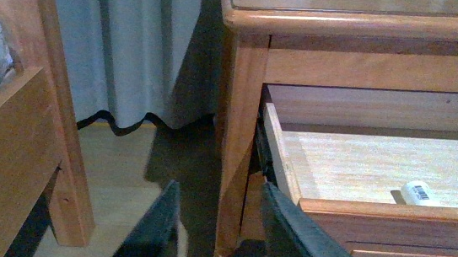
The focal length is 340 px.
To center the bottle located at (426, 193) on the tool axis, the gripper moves 23.6 centimetres right and 16.3 centimetres down.
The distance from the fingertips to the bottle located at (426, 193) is 33.9 centimetres.
